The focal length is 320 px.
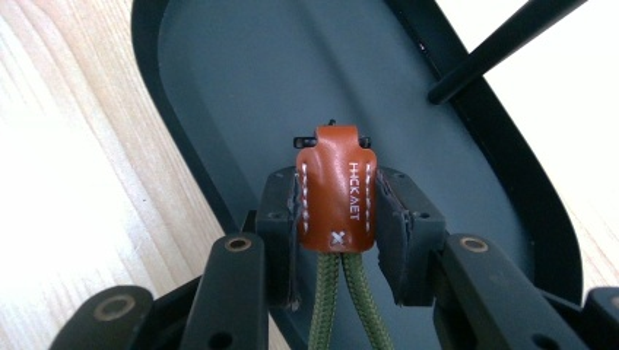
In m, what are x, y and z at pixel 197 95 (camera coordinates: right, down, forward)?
(-0.066, -0.047, 0.187)

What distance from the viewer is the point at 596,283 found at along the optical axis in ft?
0.60

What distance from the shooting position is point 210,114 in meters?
0.19

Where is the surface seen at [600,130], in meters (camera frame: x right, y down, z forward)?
(0.179, -0.027, 0.194)

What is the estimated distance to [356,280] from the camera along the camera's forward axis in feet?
0.31

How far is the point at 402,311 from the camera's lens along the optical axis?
17.6 centimetres

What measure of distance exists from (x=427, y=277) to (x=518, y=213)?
144 millimetres

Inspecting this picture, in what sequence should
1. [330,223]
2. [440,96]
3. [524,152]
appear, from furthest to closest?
[440,96], [524,152], [330,223]

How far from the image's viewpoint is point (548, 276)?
0.573 feet

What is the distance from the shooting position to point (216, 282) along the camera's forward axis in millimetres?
58

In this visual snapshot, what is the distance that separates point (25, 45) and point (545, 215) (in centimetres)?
31.0

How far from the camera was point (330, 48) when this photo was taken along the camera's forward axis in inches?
7.61

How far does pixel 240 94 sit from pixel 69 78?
0.10 meters

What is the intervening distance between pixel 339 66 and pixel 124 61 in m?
0.13

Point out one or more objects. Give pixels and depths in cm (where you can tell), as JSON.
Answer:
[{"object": "doubled olive-green cord", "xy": [326, 301]}, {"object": "brown leather fob", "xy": [335, 187], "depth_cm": 9.2}, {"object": "black oval tray", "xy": [241, 80], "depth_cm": 18.9}]

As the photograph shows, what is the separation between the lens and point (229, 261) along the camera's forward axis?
0.06 meters

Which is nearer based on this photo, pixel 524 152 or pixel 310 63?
pixel 524 152

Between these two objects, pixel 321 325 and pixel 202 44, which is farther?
pixel 202 44
